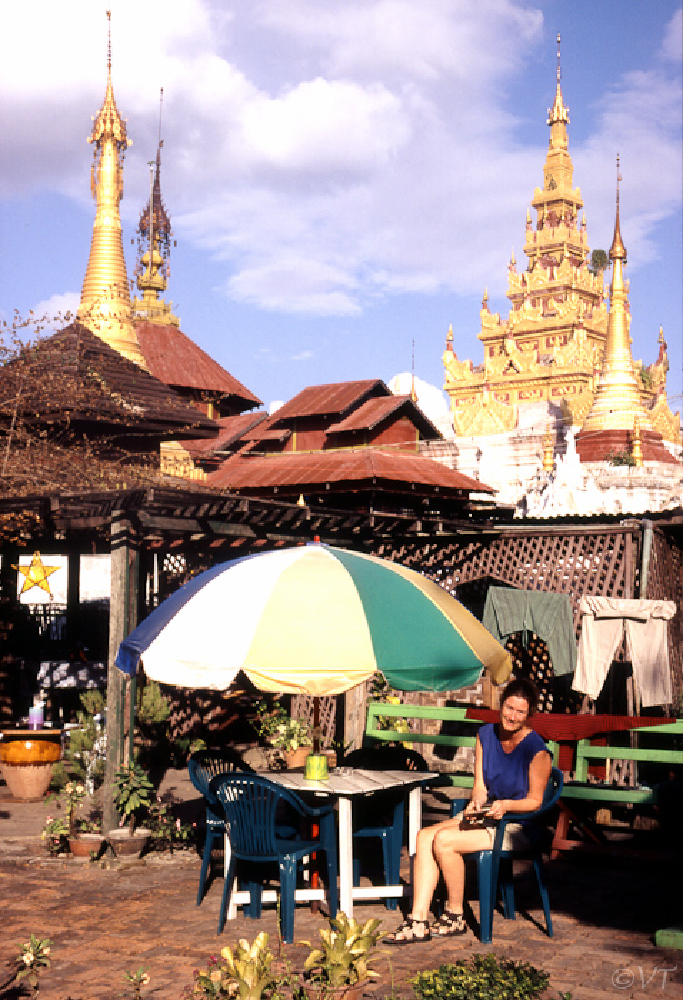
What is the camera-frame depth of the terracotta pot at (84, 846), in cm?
836.7
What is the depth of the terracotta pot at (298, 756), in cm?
1264.8
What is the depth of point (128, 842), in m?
8.227
